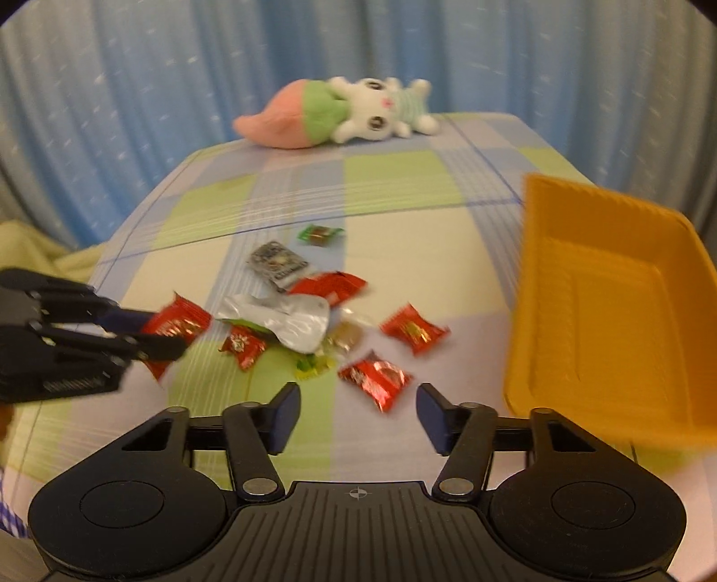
Of point (71,350) and point (614,321), nearest the camera position is point (71,350).
The front-to-back separation from point (322,460) back to point (138,109) is 443 millimetres.
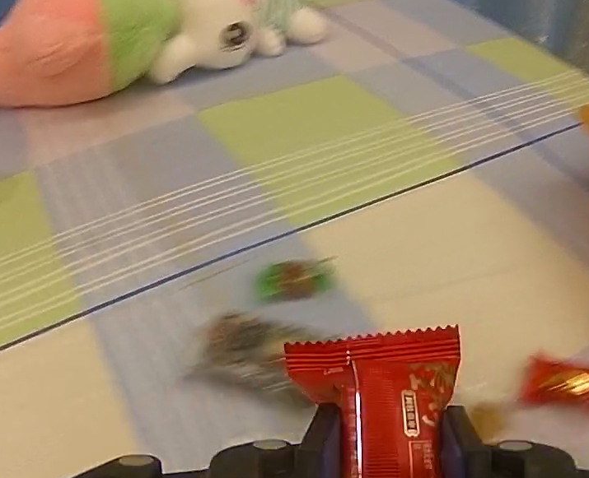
Of point (95,375) and point (209,91), nearest the camera position is point (95,375).
The front-to-back separation from point (100,206) back to point (106,84) is 86 millimetres.
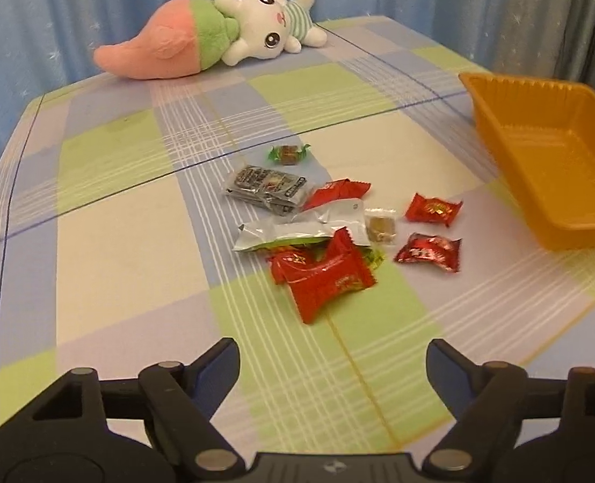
Of point (501,152) and point (503,302), nearest the camera position is point (503,302).
The front-to-back separation from point (223,255) back to point (255,86) is 216 millimetres.
